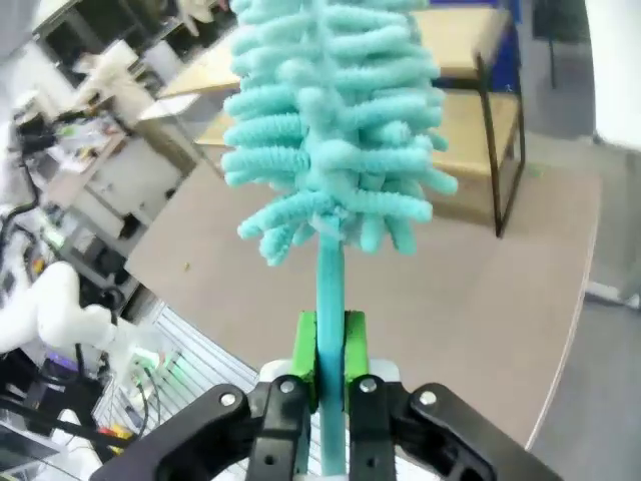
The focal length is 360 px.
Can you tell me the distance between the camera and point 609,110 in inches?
23.69

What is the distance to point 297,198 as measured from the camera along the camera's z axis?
0.352 ft

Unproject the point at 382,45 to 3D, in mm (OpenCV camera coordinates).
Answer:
(18, -60, 95)

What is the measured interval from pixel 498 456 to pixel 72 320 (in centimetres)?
94.1

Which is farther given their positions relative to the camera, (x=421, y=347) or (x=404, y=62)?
(x=421, y=347)

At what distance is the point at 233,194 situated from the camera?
100.9 centimetres

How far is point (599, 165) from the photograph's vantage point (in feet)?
4.563

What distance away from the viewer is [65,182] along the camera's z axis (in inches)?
82.22

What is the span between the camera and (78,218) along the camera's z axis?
2007mm

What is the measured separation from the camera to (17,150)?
0.621 m

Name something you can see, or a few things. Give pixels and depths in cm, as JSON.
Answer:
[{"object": "shelves", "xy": [472, 130], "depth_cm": 53.1}, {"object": "teal fluffy duster", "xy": [336, 130], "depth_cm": 10.0}]

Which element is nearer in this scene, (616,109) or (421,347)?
(421,347)

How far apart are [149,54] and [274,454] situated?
5373mm

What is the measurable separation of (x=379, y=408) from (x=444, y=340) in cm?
49.3

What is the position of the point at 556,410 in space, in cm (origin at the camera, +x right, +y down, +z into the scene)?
(85.1, 59.2, 101.8)

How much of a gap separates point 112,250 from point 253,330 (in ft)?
7.552

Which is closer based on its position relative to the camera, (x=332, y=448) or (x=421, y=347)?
(x=332, y=448)

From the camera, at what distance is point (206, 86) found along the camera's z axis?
672mm
